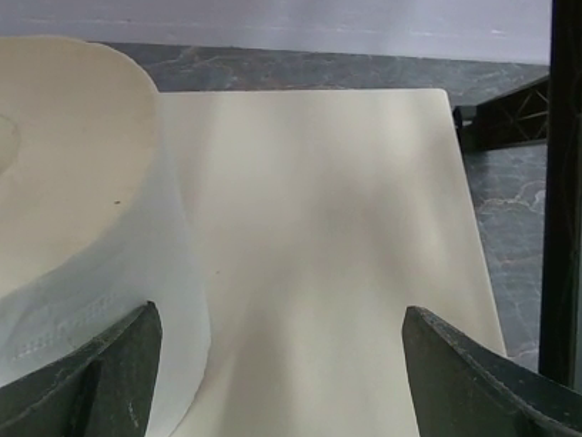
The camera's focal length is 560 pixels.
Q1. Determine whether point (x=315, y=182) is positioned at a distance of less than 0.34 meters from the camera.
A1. yes

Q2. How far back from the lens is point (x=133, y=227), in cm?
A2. 12.6 centimeters

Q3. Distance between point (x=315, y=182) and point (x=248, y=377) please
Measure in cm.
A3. 10.6 centimeters

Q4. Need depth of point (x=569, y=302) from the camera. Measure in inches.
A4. 6.3 inches

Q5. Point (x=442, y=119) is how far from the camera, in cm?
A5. 30.0 centimeters

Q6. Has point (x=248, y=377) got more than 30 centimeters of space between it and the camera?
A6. no

